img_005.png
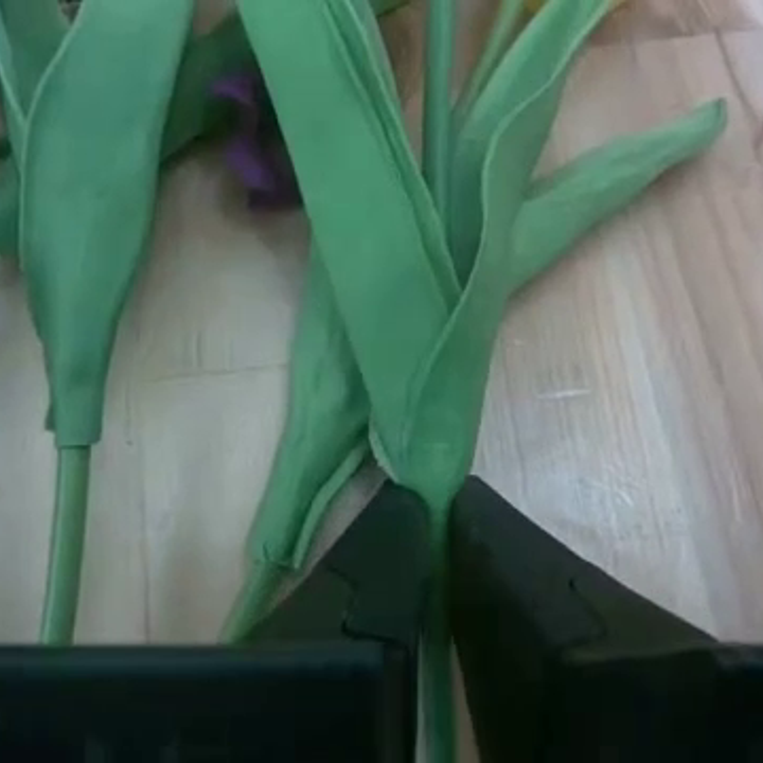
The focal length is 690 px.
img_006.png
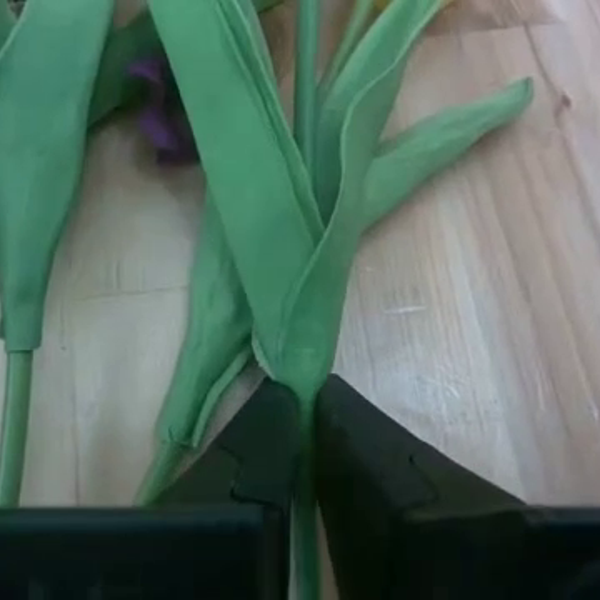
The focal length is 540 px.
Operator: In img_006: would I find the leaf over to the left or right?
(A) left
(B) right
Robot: A
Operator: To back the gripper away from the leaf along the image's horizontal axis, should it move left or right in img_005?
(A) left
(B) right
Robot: B
